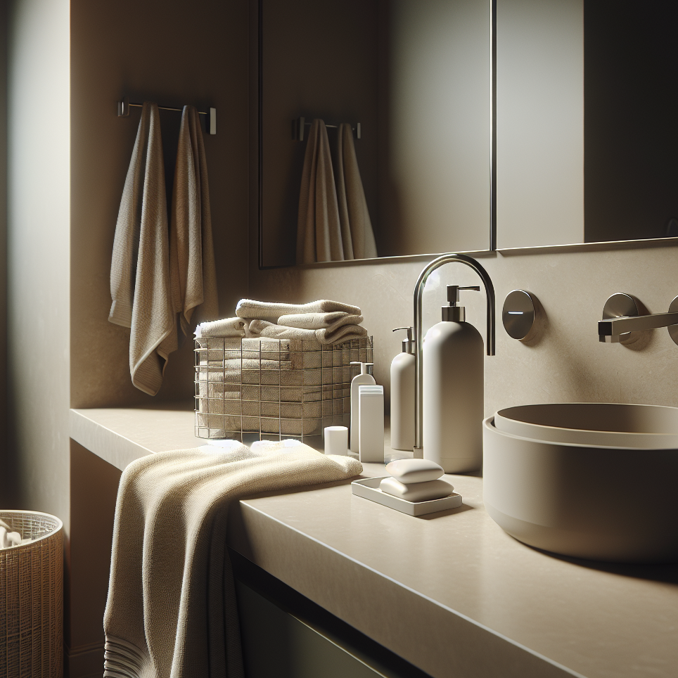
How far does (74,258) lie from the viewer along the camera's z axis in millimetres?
1785

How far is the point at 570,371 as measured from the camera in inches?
42.9

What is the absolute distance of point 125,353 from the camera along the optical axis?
6.14ft

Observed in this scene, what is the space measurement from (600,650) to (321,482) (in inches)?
19.9

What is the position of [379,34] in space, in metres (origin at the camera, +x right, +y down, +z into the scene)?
(0.09, -0.65, 1.47)

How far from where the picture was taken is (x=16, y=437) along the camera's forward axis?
7.79 feet

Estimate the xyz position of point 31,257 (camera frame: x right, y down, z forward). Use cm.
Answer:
(-97, -26, 215)

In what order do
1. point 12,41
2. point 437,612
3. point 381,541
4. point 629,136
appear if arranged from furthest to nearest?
point 12,41 > point 629,136 > point 381,541 > point 437,612

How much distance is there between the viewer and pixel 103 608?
1.93m

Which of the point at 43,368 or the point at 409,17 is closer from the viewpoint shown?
the point at 409,17

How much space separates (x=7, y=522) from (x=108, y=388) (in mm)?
511

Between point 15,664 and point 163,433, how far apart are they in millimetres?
821

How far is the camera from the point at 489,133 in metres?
1.22

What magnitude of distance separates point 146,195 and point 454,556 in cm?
137

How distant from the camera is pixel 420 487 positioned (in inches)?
33.4

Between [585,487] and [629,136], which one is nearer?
[585,487]

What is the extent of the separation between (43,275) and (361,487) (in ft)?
4.89

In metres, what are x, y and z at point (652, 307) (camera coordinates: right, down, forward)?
(0.45, -0.04, 0.98)

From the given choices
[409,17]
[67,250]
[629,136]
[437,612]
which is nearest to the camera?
[437,612]

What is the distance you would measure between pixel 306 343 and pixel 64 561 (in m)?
1.15

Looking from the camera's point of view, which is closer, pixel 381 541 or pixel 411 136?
pixel 381 541

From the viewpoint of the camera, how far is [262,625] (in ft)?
2.82

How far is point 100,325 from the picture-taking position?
183 cm
